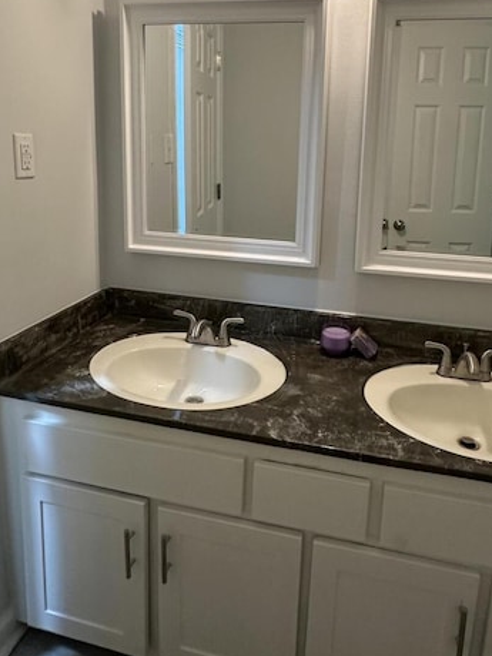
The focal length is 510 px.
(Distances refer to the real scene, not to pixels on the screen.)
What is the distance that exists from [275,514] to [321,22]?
1256mm

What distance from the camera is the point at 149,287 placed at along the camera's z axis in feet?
5.69

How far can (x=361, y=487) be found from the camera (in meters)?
1.15

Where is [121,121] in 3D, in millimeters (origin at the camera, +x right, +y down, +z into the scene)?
(-395, -658, 1534)

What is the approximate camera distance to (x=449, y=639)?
1221 mm

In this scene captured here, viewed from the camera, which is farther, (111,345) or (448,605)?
(111,345)

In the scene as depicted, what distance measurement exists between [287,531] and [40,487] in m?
0.63

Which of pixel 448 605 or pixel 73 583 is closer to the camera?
pixel 448 605

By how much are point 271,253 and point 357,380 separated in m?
0.46

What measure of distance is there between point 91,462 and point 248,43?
121 cm

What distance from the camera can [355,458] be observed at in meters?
1.12

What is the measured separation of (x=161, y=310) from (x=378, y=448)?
887mm

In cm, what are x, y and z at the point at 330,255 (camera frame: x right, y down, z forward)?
(26, -23, 152)

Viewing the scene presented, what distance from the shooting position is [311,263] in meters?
1.53

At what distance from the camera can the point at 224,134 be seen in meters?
1.49

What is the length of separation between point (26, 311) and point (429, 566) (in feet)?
3.72

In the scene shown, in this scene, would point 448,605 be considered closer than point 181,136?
Yes

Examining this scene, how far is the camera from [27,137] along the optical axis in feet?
4.14

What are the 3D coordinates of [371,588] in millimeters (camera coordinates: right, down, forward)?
(276, 542, 1233)

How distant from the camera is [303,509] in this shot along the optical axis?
1.21 m

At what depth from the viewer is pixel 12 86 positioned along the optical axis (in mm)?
1171
